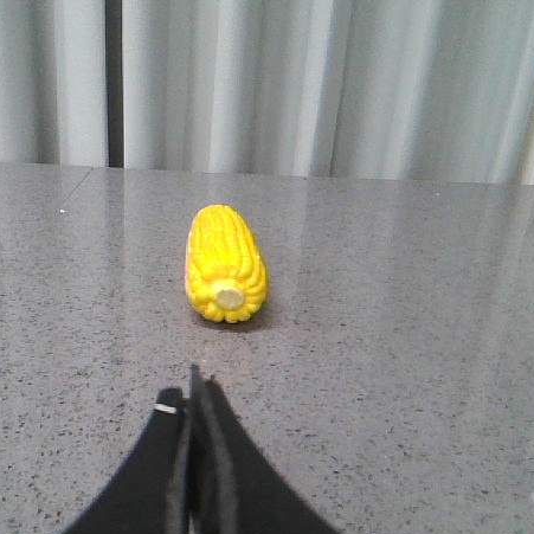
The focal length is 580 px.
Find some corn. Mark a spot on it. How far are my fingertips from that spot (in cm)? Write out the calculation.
Where the fingertips would meet: at (197, 430), depth: about 11.7 cm
Corn: at (226, 275), depth: about 34.6 cm
Ahead = object depth - fingertip depth = 34.6 - 11.7 = 22.9 cm
Right of the fingertips: about 2.3 cm
Down from the fingertips: about -2.9 cm
Straight-line distance = sqrt(ahead^2 + right^2 + down^2) = sqrt(22.9^2 + 2.3^2 + (-2.9)^2) = 23.2 cm
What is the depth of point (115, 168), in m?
0.750
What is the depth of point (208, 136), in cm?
73.6
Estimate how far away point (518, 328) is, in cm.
37.3
